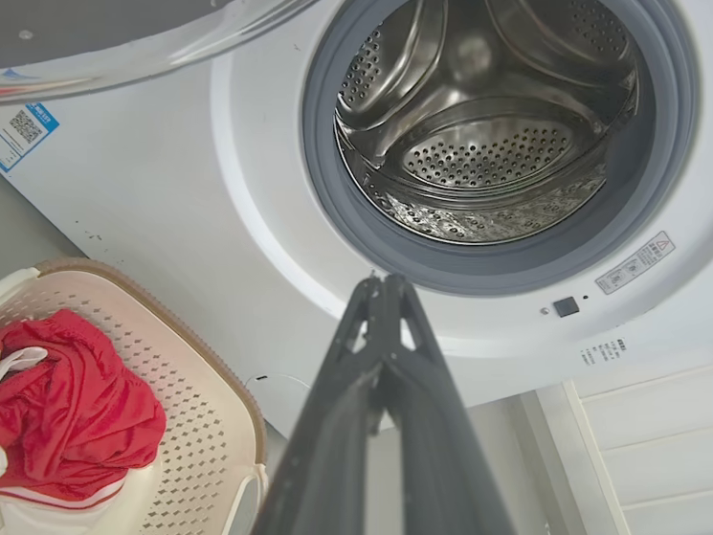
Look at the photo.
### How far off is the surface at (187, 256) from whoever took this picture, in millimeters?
546

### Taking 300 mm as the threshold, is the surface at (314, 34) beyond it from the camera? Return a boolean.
true

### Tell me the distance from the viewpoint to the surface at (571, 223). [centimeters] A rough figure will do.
48

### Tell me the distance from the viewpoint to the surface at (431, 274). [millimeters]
515

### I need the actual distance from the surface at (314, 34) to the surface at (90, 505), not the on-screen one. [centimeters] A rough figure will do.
49

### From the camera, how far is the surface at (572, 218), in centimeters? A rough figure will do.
48

